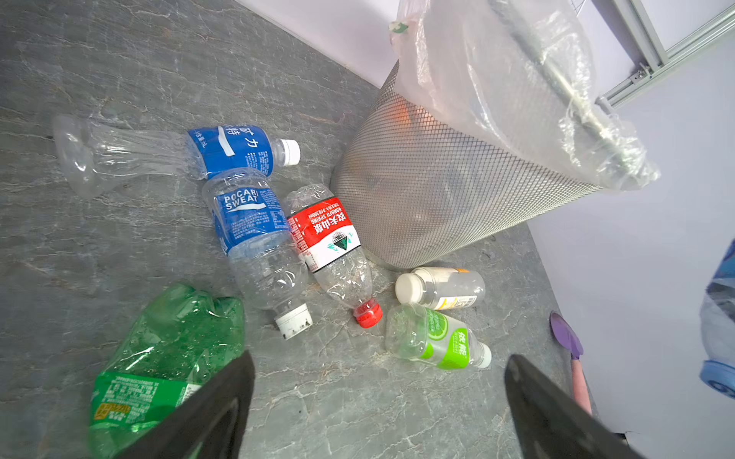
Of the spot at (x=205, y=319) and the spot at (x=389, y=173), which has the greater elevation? The spot at (x=389, y=173)
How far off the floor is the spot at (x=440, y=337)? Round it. Approximately 6 cm
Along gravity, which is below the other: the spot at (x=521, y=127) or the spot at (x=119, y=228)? The spot at (x=119, y=228)
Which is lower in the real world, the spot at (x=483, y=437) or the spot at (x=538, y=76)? The spot at (x=483, y=437)
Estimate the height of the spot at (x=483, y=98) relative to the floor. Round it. Approximately 24 cm
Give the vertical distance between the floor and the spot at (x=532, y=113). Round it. Approximately 26 cm
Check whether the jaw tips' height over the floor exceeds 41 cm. No
